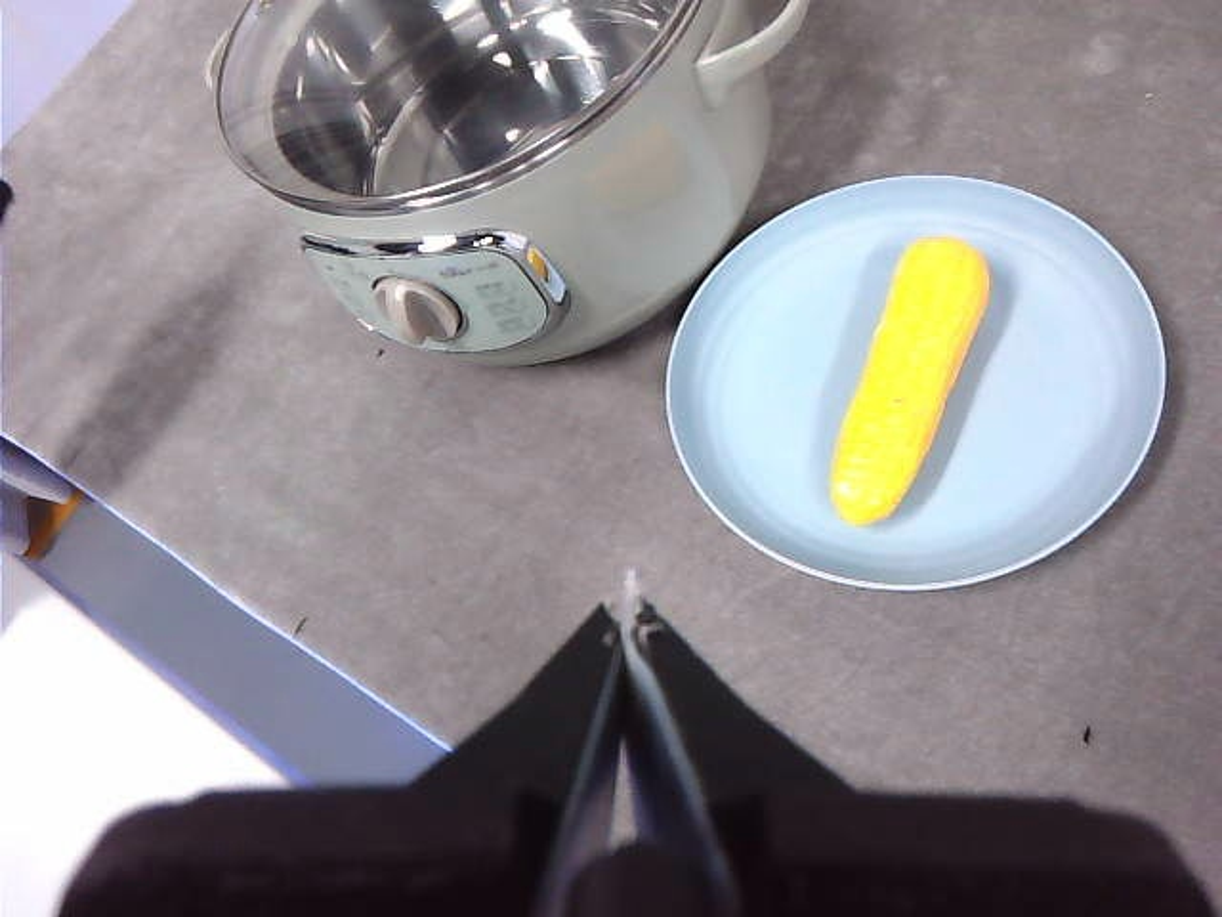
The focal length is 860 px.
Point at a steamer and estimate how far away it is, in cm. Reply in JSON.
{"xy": [514, 170], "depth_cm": 32.6}
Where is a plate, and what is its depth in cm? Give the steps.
Location: (1060, 383)
Edge pixels: (669, 383), (1161, 383)
Span in the image = 1161 - 669 = 492 px
Physical span ~ 19.8 cm
Depth = focal length * physical span / span in the image = 860 * 19.8 / 492 = 34.6 cm
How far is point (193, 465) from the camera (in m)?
0.496
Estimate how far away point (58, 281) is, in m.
0.612
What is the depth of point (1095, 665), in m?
0.317
